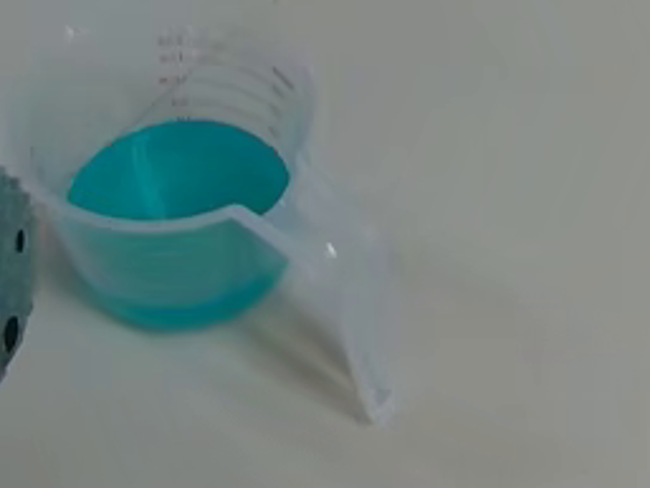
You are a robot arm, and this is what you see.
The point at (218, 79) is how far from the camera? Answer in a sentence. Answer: The camera is 35.4 cm from the point at (218, 79).
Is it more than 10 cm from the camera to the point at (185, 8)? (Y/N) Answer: Y
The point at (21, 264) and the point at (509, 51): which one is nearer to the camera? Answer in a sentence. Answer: The point at (21, 264) sits closer.
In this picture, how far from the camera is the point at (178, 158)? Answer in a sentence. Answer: The point at (178, 158) sits about 37.1 cm away.
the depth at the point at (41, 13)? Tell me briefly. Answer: About 45.1 cm from the camera.
